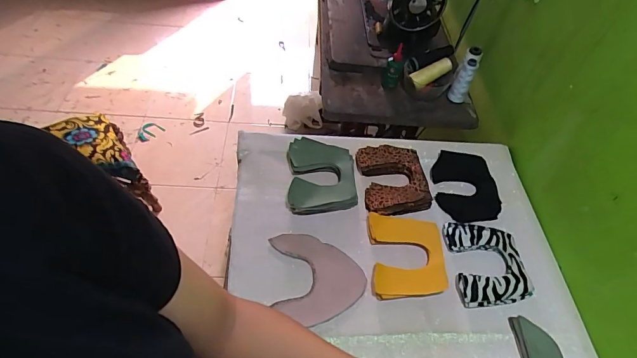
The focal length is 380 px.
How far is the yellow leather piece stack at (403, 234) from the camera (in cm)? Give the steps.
Edges: (407, 218), (407, 297)
Actual span ≈ 13.9 cm
Apparent span = 297 − 218 = 79 px
Distance from the camera = focal length × actual span / apparent span = 380 × 13.9 / 79 = 66.9 cm
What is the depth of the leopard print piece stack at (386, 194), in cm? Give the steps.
Edges: (364, 195), (431, 195)
Actual span ≈ 13.5 cm
Apparent span = 431 − 364 = 67 px
Distance from the camera = focal length × actual span / apparent span = 380 × 13.5 / 67 = 76.6 cm
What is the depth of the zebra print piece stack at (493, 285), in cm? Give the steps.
Edges: (472, 223), (494, 306)
Actual span ≈ 15.2 cm
Apparent span = √((494 − 472)² + (306 − 223)²) = 86 px
Distance from the camera = focal length × actual span / apparent span = 380 × 15.2 / 86 = 67.2 cm
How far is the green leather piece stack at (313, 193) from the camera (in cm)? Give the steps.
Edges: (304, 137), (304, 214)
Actual span ≈ 15.4 cm
Apparent span = 214 − 137 = 77 px
Distance from the camera = focal length × actual span / apparent span = 380 × 15.4 / 77 = 76.0 cm
